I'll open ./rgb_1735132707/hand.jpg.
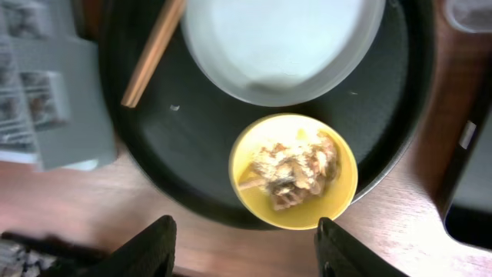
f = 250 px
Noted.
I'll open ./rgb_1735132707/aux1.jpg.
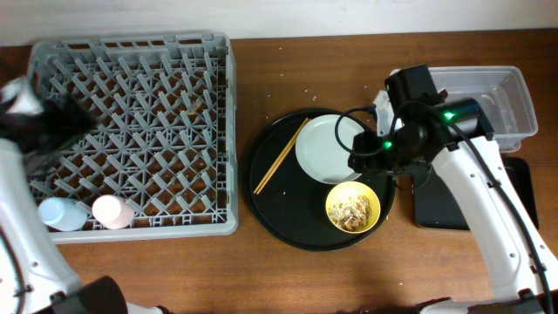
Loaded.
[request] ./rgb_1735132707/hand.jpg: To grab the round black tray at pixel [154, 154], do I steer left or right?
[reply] Left
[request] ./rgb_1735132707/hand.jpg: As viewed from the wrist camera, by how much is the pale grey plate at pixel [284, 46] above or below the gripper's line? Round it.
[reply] Up: 5 centimetres
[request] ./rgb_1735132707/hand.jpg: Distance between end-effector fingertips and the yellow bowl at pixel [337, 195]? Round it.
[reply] ~19 centimetres
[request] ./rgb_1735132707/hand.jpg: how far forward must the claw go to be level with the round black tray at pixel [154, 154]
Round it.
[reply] ~23 centimetres
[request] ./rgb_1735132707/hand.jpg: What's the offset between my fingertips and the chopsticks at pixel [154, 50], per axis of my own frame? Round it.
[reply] Left: 11 centimetres, up: 4 centimetres, forward: 25 centimetres
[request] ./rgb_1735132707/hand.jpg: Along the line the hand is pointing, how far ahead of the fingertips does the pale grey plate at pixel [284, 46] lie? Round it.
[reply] ~21 centimetres
